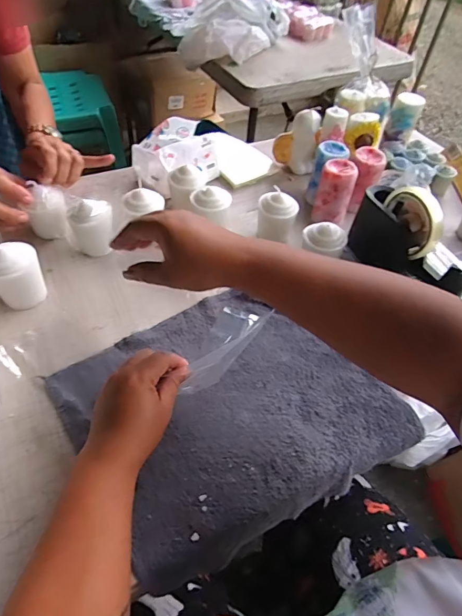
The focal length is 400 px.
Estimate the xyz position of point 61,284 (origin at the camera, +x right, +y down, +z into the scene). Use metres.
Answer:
(-0.220, -0.030, 0.525)

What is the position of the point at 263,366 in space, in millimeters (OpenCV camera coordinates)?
(37, 67, 465)

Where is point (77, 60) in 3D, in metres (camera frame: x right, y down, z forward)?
(-0.597, -0.964, 1.575)

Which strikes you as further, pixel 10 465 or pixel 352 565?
pixel 352 565

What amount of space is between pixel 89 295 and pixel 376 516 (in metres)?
0.459

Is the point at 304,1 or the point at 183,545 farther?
the point at 304,1

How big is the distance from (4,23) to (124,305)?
0.520m

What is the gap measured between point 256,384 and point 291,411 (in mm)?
48

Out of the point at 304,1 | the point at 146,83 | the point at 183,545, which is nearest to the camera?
the point at 183,545

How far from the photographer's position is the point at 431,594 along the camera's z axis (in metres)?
0.239

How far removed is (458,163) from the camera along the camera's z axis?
766 millimetres

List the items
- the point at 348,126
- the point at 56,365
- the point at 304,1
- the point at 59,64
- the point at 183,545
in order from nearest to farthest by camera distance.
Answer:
the point at 183,545 → the point at 56,365 → the point at 348,126 → the point at 304,1 → the point at 59,64

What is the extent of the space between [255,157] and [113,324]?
1.474 feet

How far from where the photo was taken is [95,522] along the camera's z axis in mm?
300

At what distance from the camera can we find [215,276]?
1.136 feet

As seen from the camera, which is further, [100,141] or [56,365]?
[100,141]

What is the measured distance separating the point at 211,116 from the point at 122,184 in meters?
1.516

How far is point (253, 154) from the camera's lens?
30.29 inches

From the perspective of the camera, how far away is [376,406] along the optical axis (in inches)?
17.28

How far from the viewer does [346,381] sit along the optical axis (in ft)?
1.501

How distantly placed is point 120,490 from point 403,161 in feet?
2.238

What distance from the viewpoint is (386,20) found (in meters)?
2.083

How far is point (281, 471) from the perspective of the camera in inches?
15.34
